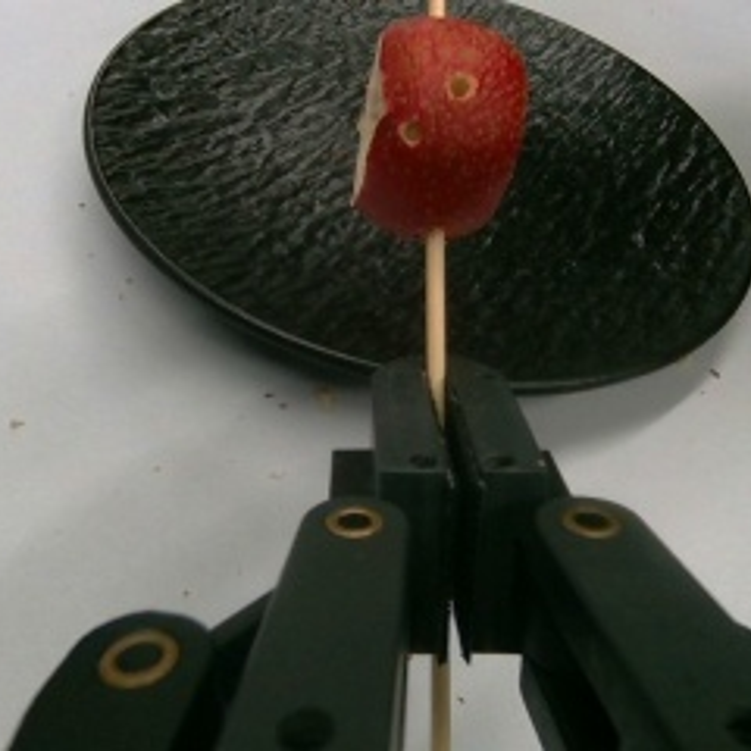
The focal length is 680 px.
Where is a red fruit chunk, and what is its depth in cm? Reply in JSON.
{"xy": [439, 126], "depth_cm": 8.6}
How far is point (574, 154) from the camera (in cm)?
23.7
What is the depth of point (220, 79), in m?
0.23
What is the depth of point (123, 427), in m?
0.16
